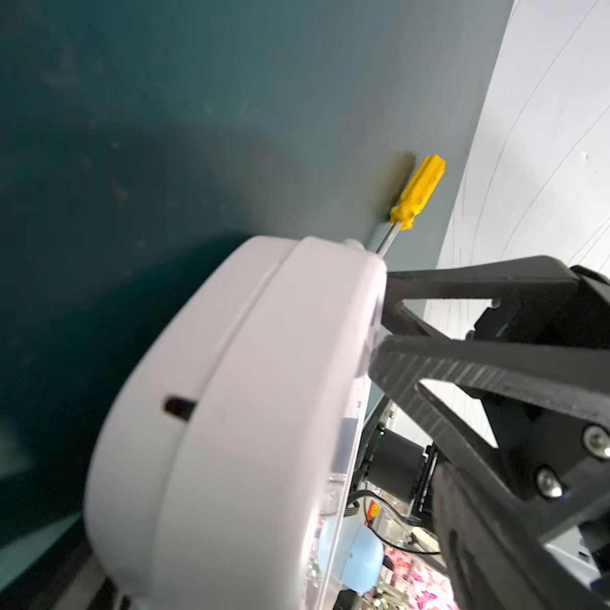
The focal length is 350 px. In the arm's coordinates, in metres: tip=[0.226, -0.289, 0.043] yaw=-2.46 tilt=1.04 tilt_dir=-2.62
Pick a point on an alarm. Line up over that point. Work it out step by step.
Alarm: pixel (233, 416)
Where the gripper would land: (197, 422)
Gap right in the picture: about -0.016 m, ignoring height (the point only appears right of the landing spot because of the viewpoint)
Gap up in the picture: about 0.044 m
Picture right, in the arm's axes = (cos(yaw), sin(yaw)) = (cos(-2.46), sin(-2.46)) = (-0.777, -0.630)
Picture up, in the arm's axes = (-sin(yaw), cos(yaw)) = (0.630, -0.777)
Move = gap right * picture right + gap up * picture up = -0.016 * (-0.777, -0.630) + 0.044 * (0.630, -0.777) = (0.040, -0.024) m
New position = tip + move = (0.226, -0.289) + (0.040, -0.024) = (0.266, -0.313) m
Length of the move = sqrt(0.040^2 + (-0.024)^2) = 0.047 m
Lined up before moving (within 0.02 m)? 0.047 >= 0.02, so no
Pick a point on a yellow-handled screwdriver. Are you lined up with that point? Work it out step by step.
Yellow-handled screwdriver: pixel (418, 191)
Where the gripper would land: (197, 422)
Gap right in the picture: about 0.189 m
Gap up in the picture: about 0.013 m
Picture right, in the arm's axes = (cos(yaw), sin(yaw)) = (cos(-2.46), sin(-2.46)) = (-0.777, -0.630)
Picture up, in the arm's axes = (-sin(yaw), cos(yaw)) = (0.630, -0.777)
Move = gap right * picture right + gap up * picture up = 0.189 * (-0.777, -0.630) + 0.013 * (0.630, -0.777) = (-0.139, -0.129) m
New position = tip + move = (0.226, -0.289) + (-0.139, -0.129) = (0.087, -0.418) m
Length of the move = sqrt((-0.139)^2 + (-0.129)^2) = 0.190 m
Lined up (within 0.02 m)? 0.190 >= 0.02, so no
